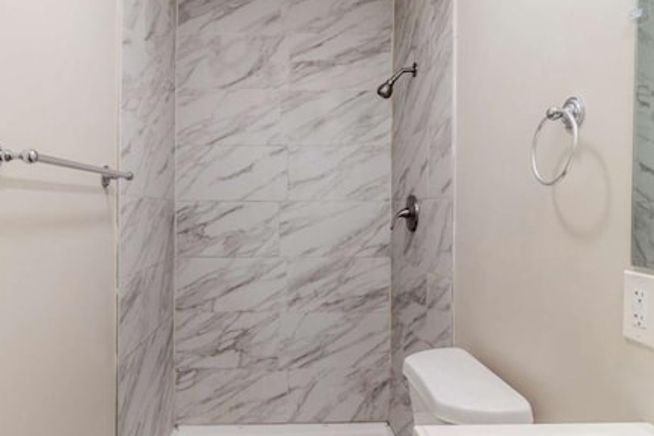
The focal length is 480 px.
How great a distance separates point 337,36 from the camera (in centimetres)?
262

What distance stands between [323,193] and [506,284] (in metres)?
1.35

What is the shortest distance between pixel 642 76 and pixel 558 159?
0.27 metres

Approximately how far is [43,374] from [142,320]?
81cm

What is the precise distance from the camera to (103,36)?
149cm

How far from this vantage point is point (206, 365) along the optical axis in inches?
97.3

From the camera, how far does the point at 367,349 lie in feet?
8.40

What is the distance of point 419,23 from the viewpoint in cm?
219

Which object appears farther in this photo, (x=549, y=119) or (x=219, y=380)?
(x=219, y=380)

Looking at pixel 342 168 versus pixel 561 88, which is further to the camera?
pixel 342 168

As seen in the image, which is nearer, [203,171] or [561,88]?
[561,88]

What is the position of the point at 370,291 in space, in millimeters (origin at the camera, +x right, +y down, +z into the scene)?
(229, 399, 2578)

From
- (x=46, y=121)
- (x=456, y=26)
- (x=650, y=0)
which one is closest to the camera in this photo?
(x=650, y=0)

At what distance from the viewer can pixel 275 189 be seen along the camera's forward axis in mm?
2543

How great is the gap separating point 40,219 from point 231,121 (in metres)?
1.55

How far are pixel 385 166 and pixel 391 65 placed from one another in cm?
53

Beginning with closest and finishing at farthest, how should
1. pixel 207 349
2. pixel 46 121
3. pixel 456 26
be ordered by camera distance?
pixel 46 121 → pixel 456 26 → pixel 207 349

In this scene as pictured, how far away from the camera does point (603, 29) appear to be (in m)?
1.00

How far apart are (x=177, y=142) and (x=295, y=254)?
2.77 feet

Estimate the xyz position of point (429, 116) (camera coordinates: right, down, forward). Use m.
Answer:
(0.41, -0.40, 2.01)

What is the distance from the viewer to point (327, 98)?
8.53 feet

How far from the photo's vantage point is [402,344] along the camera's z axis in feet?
7.64

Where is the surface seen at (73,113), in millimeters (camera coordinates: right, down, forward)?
(-679, -277, 1272)
